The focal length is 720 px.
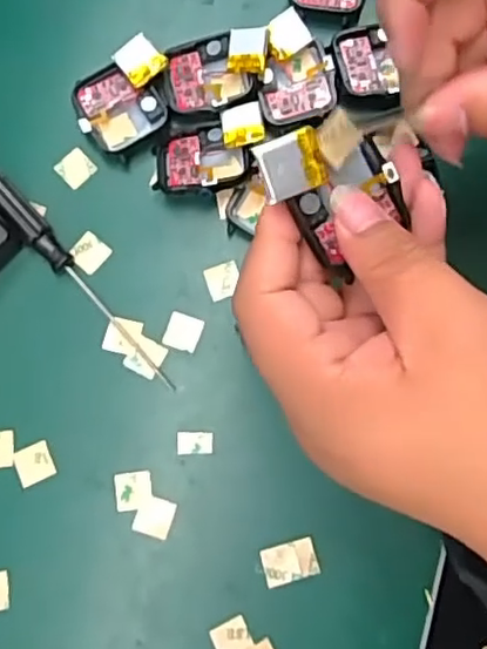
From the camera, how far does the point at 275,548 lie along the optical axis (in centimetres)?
33.1

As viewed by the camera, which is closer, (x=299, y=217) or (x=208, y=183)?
(x=299, y=217)

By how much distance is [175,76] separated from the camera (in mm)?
338

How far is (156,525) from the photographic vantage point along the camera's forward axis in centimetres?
33.0

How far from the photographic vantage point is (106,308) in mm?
338

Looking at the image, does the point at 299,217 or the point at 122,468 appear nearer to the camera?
the point at 299,217

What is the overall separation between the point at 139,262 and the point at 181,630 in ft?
0.524

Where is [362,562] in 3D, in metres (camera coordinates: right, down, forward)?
(0.052, 0.102, 0.330)

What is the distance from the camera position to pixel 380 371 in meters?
0.214

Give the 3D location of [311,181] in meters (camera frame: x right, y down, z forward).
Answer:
(0.022, -0.047, 0.229)

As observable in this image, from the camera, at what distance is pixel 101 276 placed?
0.339m

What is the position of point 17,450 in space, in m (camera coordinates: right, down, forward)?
(-0.100, 0.054, 0.334)

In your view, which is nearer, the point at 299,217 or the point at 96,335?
the point at 299,217

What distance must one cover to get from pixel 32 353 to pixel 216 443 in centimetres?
9.3

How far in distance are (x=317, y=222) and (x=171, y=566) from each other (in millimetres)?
172

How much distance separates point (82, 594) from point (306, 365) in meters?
0.173

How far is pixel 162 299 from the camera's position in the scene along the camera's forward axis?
339 mm

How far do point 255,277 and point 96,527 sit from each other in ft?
0.515

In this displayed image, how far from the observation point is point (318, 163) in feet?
0.751

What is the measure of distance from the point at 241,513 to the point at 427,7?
8.80 inches

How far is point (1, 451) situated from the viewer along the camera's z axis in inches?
13.13
